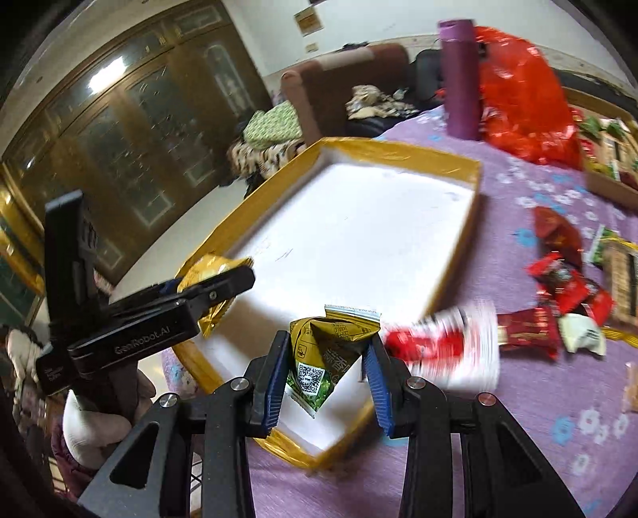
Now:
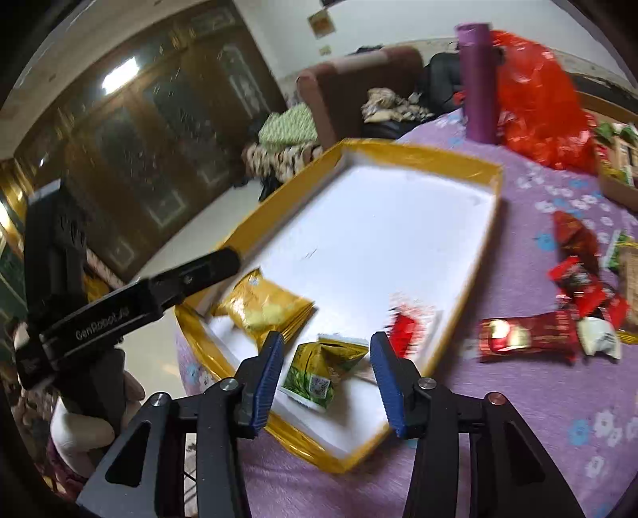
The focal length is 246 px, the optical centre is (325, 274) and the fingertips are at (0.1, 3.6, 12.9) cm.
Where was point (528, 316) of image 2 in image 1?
[505, 313]
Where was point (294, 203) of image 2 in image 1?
[272, 202]
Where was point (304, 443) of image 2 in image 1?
[279, 441]
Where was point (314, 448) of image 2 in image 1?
[290, 445]
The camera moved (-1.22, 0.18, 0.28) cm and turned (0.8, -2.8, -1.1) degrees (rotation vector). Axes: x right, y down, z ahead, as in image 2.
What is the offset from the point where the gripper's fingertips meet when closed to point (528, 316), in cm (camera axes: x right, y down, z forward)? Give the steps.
Same point in image 1: (505, 313)
Lens distortion: too large to triangulate
Depth by eye ~ 13.4 cm
Right of the camera ~ 15.1 cm
Down from the camera ~ 3.2 cm
From the fingertips = (right, down, depth) - fingertips = (15.1, 3.2, 13.4) - (0.1, 3.6, 12.9) = (15.0, -0.4, 0.5) cm
Between the fingers? no
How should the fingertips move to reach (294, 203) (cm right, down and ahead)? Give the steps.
Same point in image 1: (272, 202)
Lens distortion: small
Without the rotation = (272, 202) rotated by (-0.8, 2.8, 1.1) degrees = (286, 205)
Parallax in x = 286 - 294 = -8 px, too small to triangulate
Depth by eye ~ 30.2 cm
Right of the camera ~ -4.0 cm
Down from the camera ~ -9.1 cm
From the fingertips = (right, down, depth) - fingertips = (-4.0, -9.1, 30.2) - (0.1, 3.6, 12.9) = (-4.1, -12.7, 17.3) cm
Between the fingers? no
